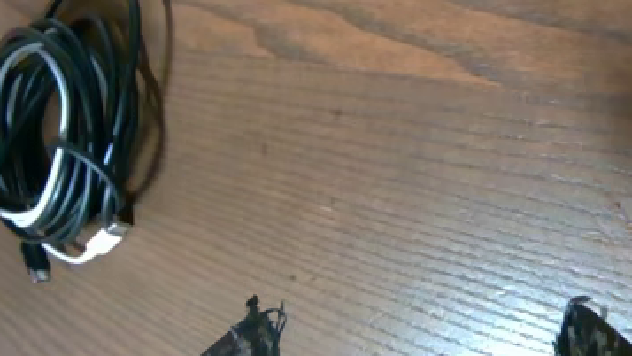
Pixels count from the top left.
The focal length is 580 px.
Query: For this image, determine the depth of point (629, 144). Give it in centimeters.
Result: 14.8 cm
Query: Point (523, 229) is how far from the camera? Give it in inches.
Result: 6.6 in
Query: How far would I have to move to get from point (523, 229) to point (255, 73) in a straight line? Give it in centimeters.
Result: 12.5 cm
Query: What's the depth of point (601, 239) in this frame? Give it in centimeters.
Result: 15.4 cm
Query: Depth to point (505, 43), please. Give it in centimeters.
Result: 17.1 cm
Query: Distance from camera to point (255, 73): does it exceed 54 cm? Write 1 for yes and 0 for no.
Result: 0
